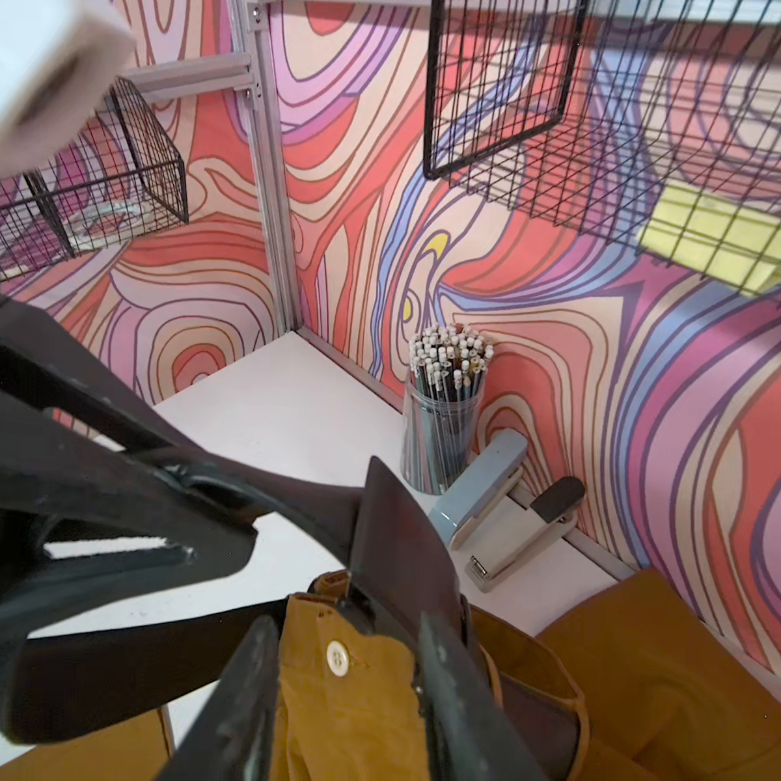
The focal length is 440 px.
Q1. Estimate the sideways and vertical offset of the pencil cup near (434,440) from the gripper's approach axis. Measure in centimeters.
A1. 8.6 centimeters right and 18.0 centimeters down

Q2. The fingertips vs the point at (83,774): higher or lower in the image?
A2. higher

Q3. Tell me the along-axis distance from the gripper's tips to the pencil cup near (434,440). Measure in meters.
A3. 0.355 meters

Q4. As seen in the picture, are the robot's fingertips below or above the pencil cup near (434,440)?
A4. below

